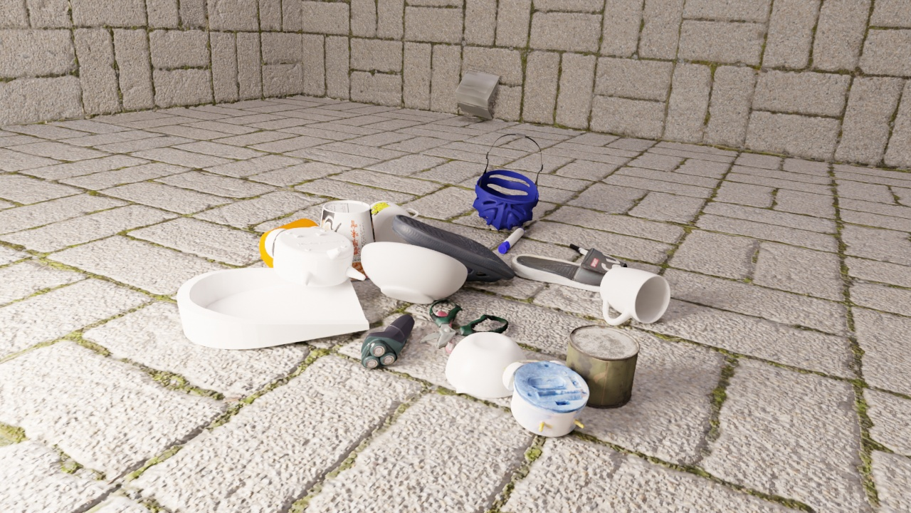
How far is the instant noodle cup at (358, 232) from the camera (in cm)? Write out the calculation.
Edge pixels: (359, 201), (359, 271)
True span parallel to the image plane ~ 12.9 cm
Span in the image = 271 - 201 = 70 px
Focal length ~ 650 px
Distance from the camera = focal length * true span / span in the image = 650 * 12.9 / 70 = 119.8 cm
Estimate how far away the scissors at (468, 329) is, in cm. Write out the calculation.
Edge pixels: (430, 305), (506, 329)
True span parallel to the image plane ~ 11.8 cm
Span in the image = sqrt((506 - 430)**2 + (329 - 305)**2) = 80 px
Distance from the camera = focal length * true span / span in the image = 650 * 11.8 / 80 = 95.9 cm
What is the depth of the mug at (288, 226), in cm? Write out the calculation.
Edge pixels: (263, 262), (311, 219)
True span parallel to the image plane ~ 12.0 cm
Span in the image = sqrt((311 - 263)**2 + (262 - 219)**2) = 64 px
Distance from the camera = focal length * true span / span in the image = 650 * 12.0 / 64 = 121.9 cm
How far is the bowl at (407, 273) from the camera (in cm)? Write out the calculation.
Edge pixels: (360, 257), (465, 281)
True span parallel to the image plane ~ 17.5 cm
Span in the image = sqrt((465 - 360)**2 + (281 - 257)**2) = 108 px
Distance from the camera = focal length * true span / span in the image = 650 * 17.5 / 108 = 105.3 cm
